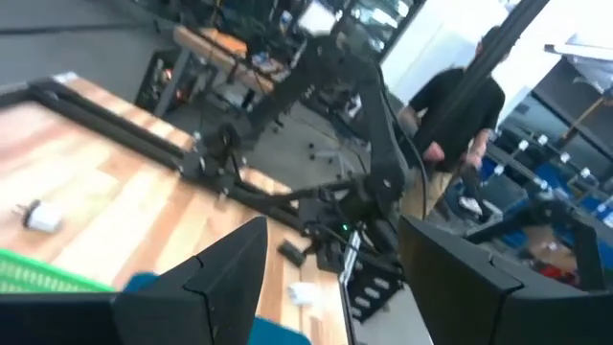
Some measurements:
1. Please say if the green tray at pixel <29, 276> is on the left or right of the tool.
left
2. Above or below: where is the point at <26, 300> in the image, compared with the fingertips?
below
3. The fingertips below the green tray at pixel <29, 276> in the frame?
no
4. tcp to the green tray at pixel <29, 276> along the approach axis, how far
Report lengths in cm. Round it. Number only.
18
